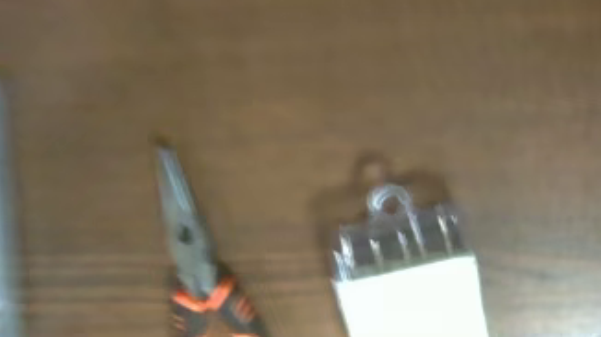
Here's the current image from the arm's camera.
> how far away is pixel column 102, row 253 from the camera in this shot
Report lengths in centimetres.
About 34.4 cm.
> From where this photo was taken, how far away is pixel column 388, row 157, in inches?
About 12.4 in.
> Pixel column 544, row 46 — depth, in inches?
About 11.6 in.
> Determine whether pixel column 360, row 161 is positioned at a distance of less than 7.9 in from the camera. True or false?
False.
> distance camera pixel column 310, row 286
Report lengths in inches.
About 13.0 in.
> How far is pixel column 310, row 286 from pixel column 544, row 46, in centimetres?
About 17.8 cm.
